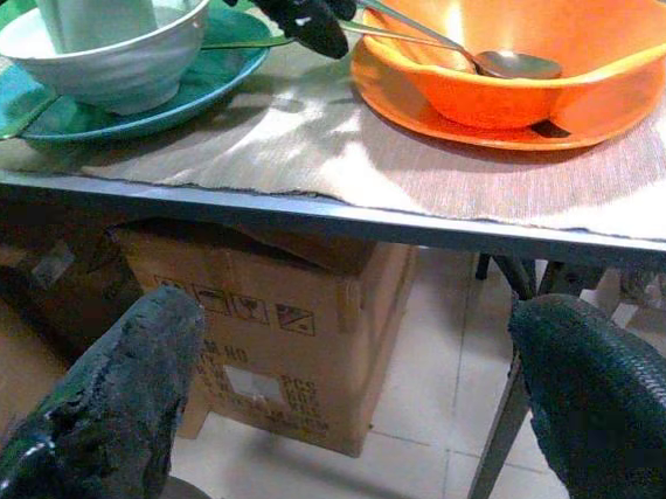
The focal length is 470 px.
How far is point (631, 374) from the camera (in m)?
0.07
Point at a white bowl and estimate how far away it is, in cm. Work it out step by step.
Location: (105, 59)
Opposite edges: (20, 66), (196, 53)
Size in pixels = sqrt((196 - 20)^2 + (66 - 53)^2) = 176 px
Actual size ≈ 11.4 cm
Depth = focal length * actual size / size in pixels = 470 * 11.4 / 176 = 30.4 cm
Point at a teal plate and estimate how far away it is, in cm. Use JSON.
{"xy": [22, 110], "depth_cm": 36.9}
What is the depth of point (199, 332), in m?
0.09
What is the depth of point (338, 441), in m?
0.82
